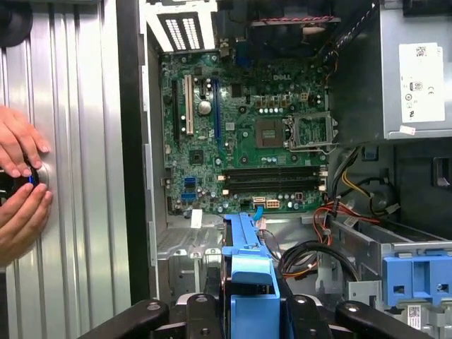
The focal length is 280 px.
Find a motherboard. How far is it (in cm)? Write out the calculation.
Pixel: (248, 134)
Opposite edges: (164, 133), (333, 131)
Size in the image = sqrt((333 - 164)**2 + (133 - 131)**2) = 169 px
True size ~ 24.6 cm
Depth = focal length * true size / size in the image = 280 * 24.6 / 169 = 40.8 cm
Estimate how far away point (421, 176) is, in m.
0.367
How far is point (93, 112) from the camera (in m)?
0.440
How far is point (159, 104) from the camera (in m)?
0.411
